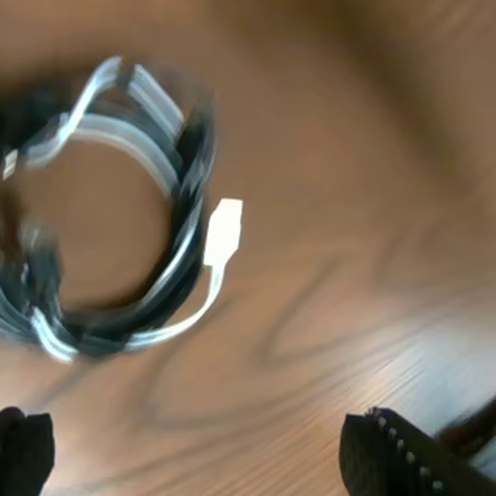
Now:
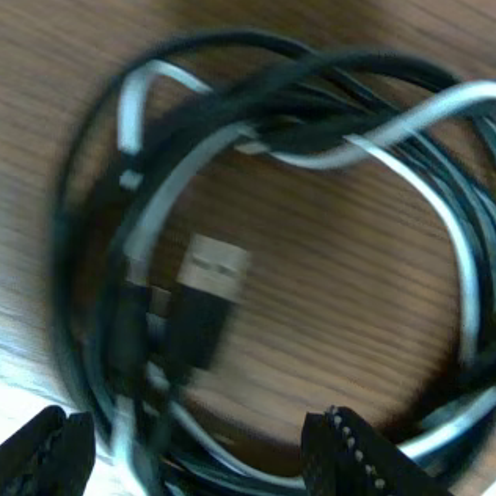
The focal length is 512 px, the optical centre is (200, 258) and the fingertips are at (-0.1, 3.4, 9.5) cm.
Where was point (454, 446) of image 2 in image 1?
[187, 256]
